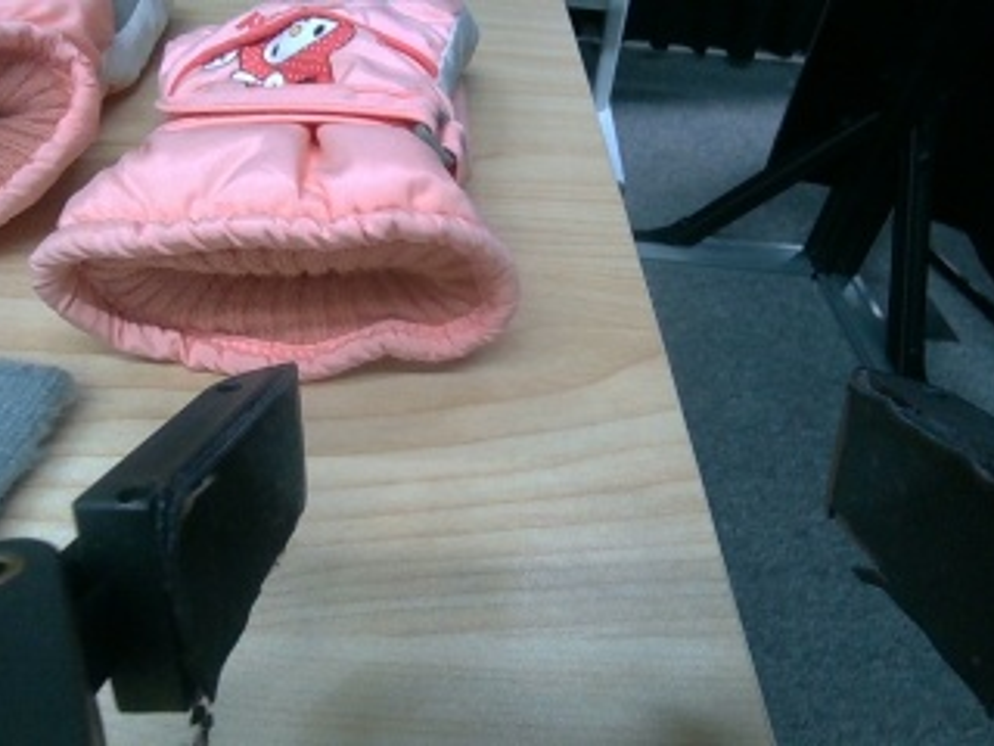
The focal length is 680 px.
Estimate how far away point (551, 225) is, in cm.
22.1
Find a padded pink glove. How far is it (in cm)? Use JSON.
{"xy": [278, 240], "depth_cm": 13.2}
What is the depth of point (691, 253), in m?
1.272
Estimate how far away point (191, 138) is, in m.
0.153
